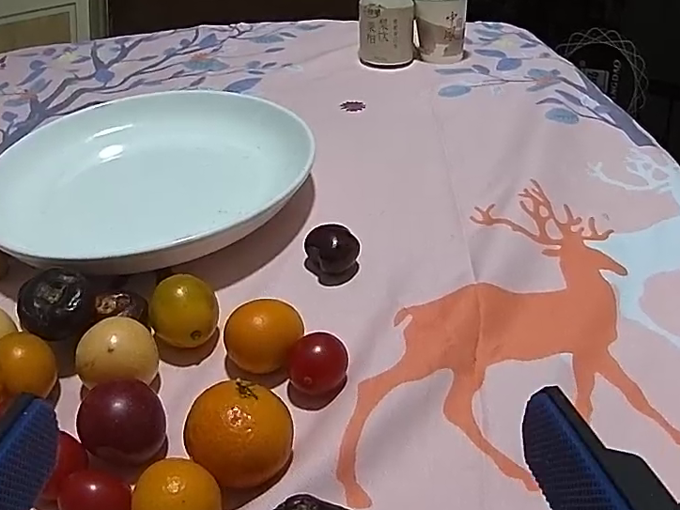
Question: An arrow in the image starts at the paper cup and ends at the large orange near (240,434). Ignoring vertical movement, which way does it point, left or right? Format: JSON
Answer: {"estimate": "left"}

Question: First claim: the paper cup is nearer the camera than the large orange near (240,434). Second claim: the large orange near (240,434) is nearer the camera than the paper cup. Which is true, the first claim or the second claim? Format: JSON
Answer: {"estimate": "the second claim"}

Question: Leaving out the nearer of the large orange near (240,434) and the paper cup to the camera, is the large orange near (240,434) the one left? Format: JSON
Answer: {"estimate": "no"}

Question: Taking min over x of the image's centre point and the pink deer-print cloth near (537,247), which would be picked, the centre or the object? Format: JSON
Answer: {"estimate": "the centre"}

Question: After mirroring the image horizontally, which of the two has the smaller x coordinate, the large orange near (240,434) or the paper cup? Format: JSON
Answer: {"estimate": "the paper cup"}

